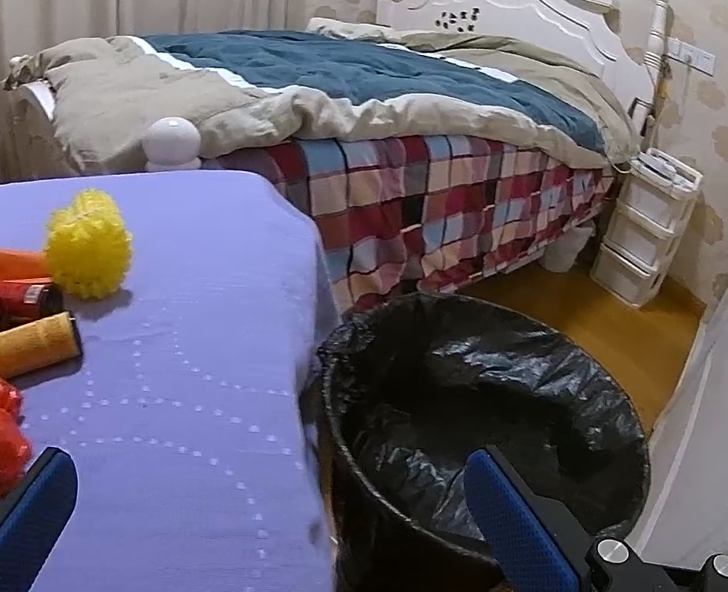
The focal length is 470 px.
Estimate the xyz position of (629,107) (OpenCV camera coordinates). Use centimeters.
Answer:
(117.3, -79.7, 166.6)

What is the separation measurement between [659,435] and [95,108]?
1.34m

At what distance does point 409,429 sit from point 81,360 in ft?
1.05

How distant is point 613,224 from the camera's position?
5.457ft

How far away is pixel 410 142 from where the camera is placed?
755 mm

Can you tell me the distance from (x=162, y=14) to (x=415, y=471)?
2.21 metres

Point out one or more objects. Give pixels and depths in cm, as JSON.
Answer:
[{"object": "bed", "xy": [348, 118], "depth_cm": 63.4}, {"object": "black-lined bin", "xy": [486, 409], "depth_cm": 42.6}]

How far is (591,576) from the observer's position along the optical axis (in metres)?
0.07

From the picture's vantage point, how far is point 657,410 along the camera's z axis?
3.986 feet

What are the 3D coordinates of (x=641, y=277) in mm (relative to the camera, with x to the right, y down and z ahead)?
(1097, -84, 1612)

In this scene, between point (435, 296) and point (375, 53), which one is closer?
point (435, 296)

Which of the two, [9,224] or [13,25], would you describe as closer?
[9,224]

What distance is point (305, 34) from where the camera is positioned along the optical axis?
177.1 cm

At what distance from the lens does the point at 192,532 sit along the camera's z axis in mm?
147

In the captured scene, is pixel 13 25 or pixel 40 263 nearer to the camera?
pixel 40 263

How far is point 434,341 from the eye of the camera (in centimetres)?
44.0

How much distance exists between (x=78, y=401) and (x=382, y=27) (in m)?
2.23

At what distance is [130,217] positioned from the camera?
0.34m
